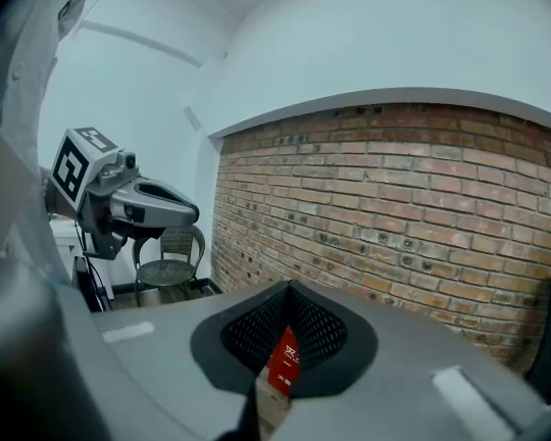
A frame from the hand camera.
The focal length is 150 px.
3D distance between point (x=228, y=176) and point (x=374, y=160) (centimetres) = 106.1
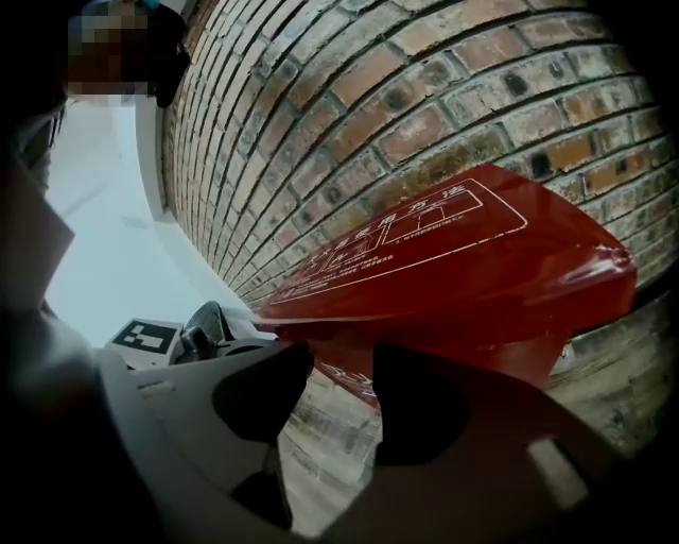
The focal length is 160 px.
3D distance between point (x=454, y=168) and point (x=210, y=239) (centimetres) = 100.7
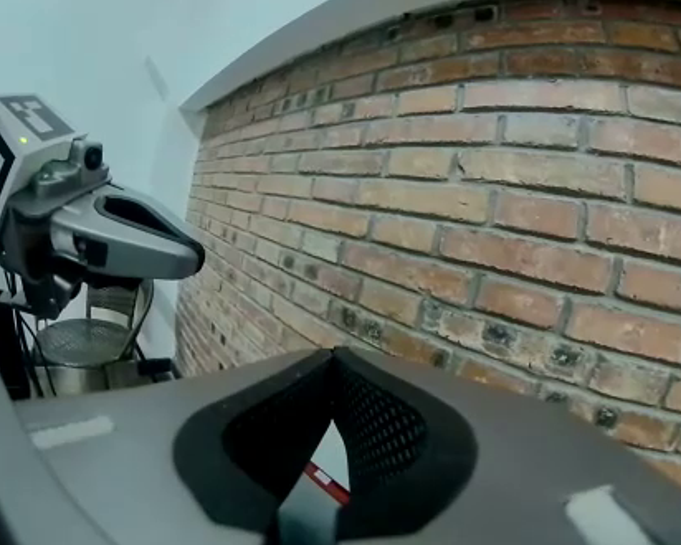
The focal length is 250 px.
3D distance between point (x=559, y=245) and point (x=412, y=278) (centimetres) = 21.4
